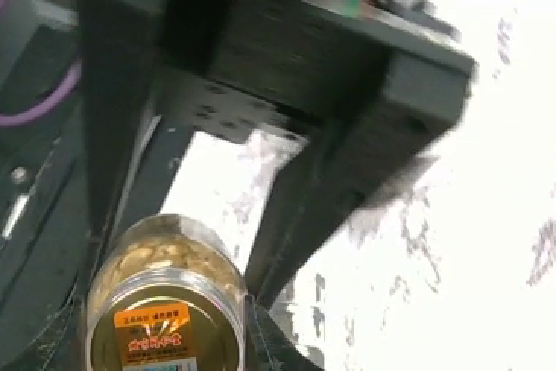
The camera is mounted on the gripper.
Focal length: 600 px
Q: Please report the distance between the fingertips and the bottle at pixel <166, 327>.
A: about 7 millimetres
